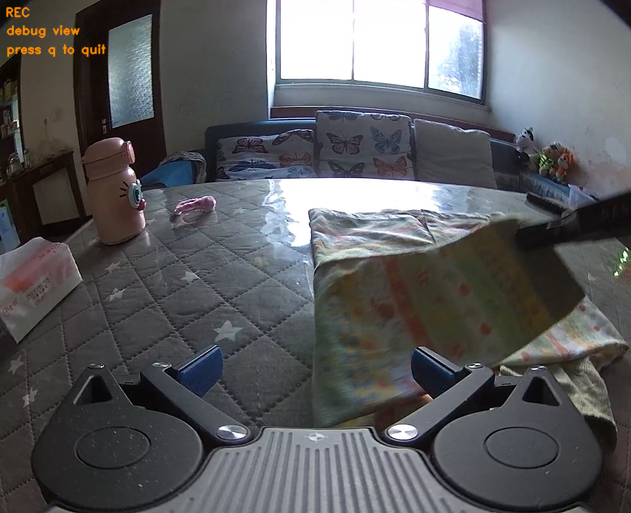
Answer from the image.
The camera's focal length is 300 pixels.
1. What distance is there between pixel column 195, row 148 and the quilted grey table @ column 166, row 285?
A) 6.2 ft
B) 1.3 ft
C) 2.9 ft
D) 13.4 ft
A)
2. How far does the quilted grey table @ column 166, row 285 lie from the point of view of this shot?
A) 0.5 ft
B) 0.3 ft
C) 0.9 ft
C)
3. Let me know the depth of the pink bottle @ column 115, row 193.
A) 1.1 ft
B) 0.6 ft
A)
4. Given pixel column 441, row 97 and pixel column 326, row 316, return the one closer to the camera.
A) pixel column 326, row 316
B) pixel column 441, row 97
A)
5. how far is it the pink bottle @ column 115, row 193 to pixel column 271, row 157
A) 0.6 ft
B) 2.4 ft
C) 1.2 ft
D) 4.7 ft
D)
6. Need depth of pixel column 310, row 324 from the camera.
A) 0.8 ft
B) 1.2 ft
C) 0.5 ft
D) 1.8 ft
A)
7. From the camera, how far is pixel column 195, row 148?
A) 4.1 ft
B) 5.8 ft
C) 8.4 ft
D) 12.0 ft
B)
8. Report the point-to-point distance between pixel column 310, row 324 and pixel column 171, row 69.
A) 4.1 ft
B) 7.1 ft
B)
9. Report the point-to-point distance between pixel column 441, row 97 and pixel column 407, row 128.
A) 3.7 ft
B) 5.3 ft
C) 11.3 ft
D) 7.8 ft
A)
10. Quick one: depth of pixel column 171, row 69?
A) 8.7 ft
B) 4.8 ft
B)
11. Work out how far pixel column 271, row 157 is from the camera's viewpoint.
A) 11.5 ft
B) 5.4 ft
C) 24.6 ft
B)
